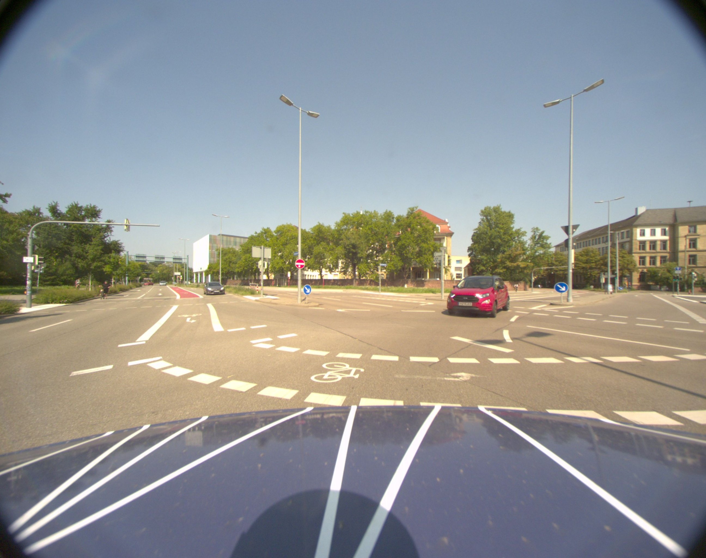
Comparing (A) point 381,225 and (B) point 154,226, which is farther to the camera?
(A) point 381,225

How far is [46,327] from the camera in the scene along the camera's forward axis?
9.54m

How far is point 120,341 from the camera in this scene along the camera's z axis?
7161 millimetres

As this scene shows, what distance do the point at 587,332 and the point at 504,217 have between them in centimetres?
6741

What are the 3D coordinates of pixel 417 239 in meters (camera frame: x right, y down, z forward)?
(16.21, -10.79, 63.62)

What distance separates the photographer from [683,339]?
6.55 meters

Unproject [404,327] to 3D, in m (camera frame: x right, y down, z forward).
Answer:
(1.76, 1.61, 8.67)

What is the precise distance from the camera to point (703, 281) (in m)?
60.4

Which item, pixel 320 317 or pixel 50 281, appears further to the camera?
pixel 50 281

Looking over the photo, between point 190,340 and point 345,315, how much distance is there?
5.99 m

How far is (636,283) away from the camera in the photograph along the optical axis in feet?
242

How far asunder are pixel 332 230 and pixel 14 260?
4831cm

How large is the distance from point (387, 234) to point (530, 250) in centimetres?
3470

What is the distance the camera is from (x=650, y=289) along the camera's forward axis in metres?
71.3

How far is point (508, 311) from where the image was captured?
37.5 ft

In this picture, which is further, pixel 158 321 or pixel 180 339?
pixel 158 321

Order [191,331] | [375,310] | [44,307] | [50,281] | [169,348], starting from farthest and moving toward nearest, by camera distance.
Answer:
[50,281] > [44,307] > [375,310] > [191,331] > [169,348]

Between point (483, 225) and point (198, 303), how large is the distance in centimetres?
7382

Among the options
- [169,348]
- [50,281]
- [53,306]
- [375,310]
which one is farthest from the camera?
[50,281]

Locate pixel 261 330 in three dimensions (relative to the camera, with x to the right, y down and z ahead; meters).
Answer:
(-3.07, 1.62, 8.21)

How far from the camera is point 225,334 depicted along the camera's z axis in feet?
25.8

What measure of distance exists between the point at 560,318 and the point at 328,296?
17735mm

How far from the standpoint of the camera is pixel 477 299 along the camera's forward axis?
9.54m
